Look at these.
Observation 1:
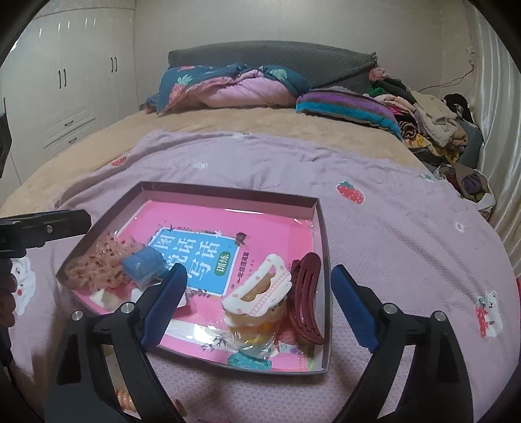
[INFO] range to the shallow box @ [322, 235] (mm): 228
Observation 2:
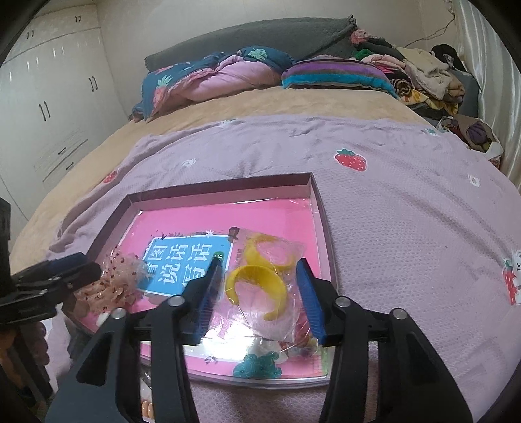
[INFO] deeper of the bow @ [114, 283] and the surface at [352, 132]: surface at [352, 132]
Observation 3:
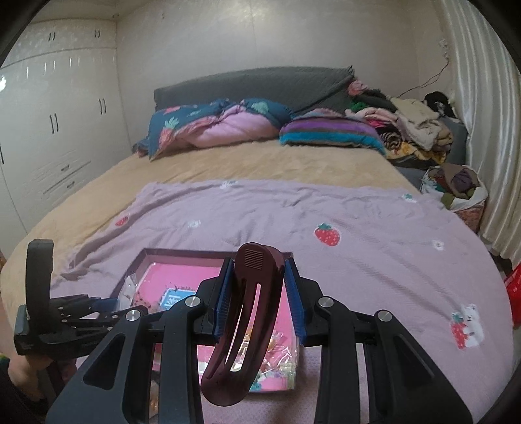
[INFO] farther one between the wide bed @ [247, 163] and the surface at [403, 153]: surface at [403, 153]
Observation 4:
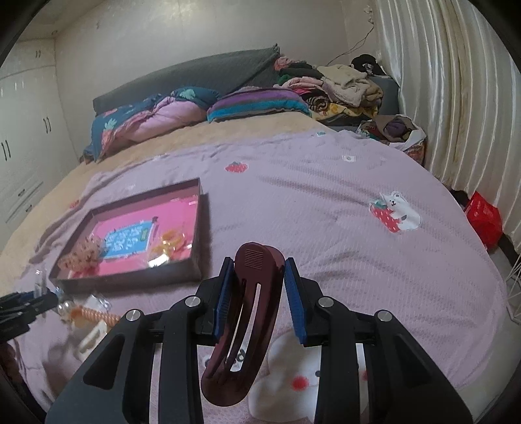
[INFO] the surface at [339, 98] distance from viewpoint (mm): 1343
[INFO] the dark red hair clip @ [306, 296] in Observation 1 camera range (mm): 176
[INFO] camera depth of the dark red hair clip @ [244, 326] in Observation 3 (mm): 106
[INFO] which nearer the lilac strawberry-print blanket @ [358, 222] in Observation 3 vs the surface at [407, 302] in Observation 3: surface at [407, 302] in Observation 3
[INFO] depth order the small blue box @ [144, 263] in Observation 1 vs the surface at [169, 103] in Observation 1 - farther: surface at [169, 103] in Observation 1
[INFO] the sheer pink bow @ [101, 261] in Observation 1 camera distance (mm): 179
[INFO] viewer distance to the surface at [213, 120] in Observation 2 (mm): 642
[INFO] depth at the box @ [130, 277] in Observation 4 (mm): 205
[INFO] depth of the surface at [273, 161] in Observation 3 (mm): 849
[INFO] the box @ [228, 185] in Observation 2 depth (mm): 268
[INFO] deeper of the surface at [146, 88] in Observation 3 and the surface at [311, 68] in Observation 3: surface at [146, 88] in Observation 3
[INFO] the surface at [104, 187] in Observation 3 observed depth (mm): 885
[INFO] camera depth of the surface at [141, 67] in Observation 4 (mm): 1502
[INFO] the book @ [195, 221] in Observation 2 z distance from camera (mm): 265
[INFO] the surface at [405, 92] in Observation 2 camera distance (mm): 907
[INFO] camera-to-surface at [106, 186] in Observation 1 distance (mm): 331
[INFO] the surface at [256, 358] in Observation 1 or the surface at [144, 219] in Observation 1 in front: surface at [256, 358] in Observation 1
